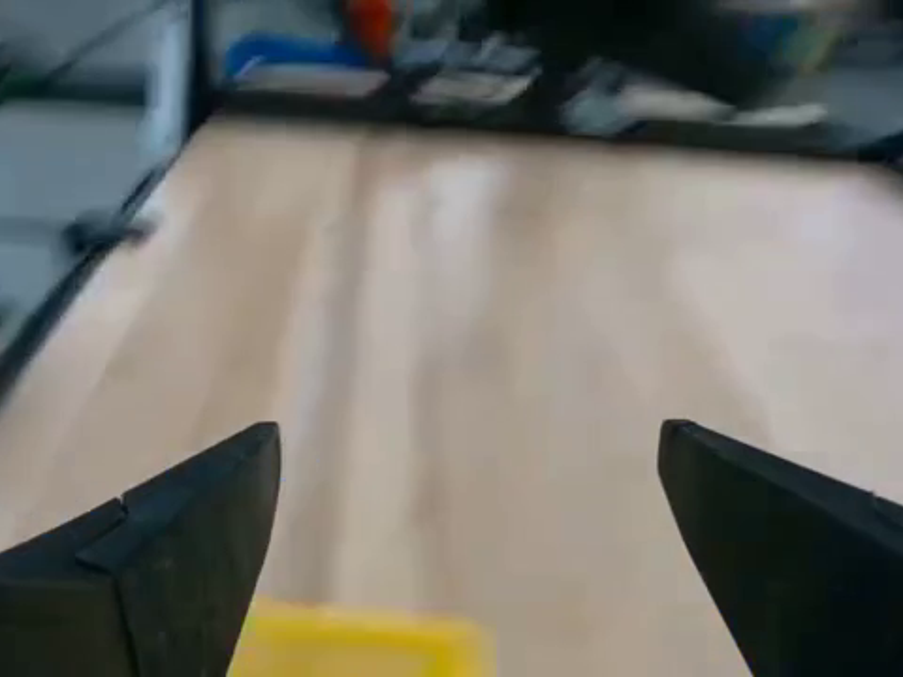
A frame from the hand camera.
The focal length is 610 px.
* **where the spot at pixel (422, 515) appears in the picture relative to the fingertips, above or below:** below
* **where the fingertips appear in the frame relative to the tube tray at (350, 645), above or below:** above
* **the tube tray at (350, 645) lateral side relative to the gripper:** left
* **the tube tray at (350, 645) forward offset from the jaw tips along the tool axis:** 2.1 inches
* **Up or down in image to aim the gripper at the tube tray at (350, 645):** down
